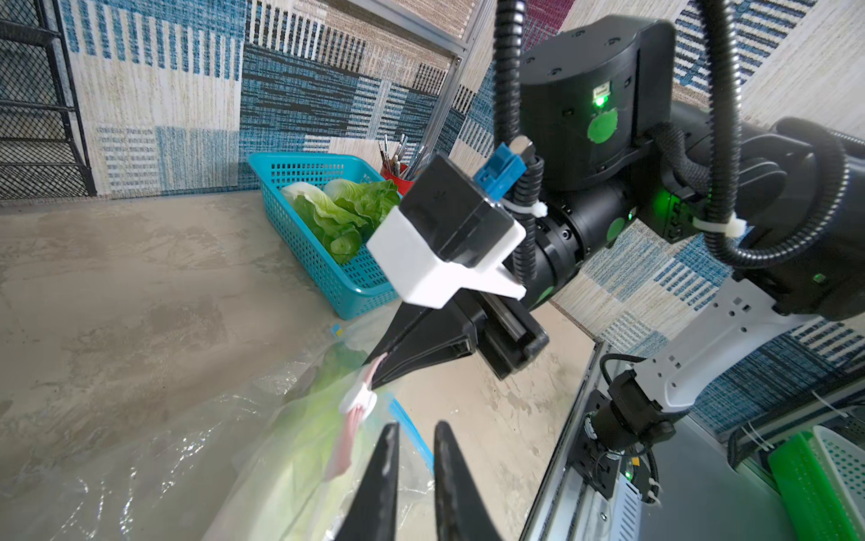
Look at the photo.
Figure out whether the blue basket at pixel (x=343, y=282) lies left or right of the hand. Left, that's it.
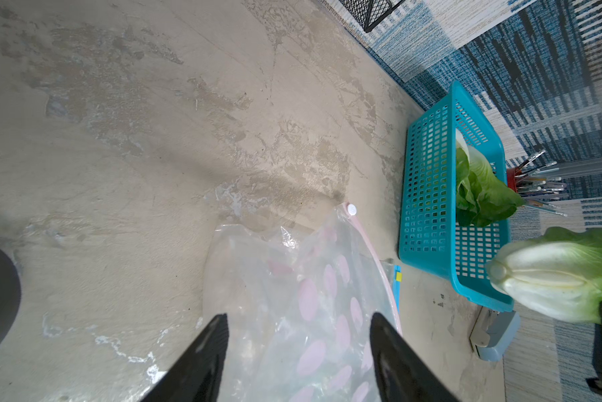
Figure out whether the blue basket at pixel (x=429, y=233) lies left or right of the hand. Right, that's it.
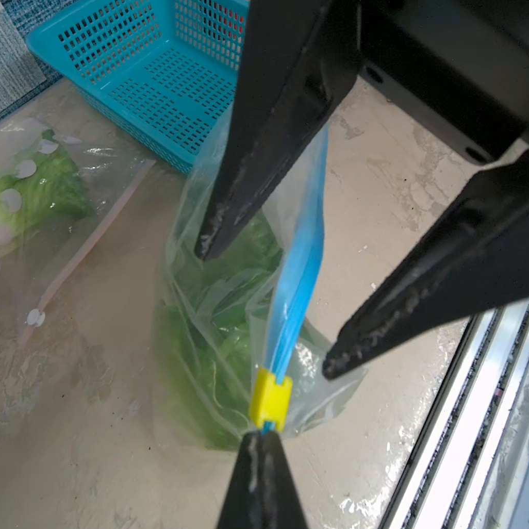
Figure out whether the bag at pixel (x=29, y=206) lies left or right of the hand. Left, that's it.
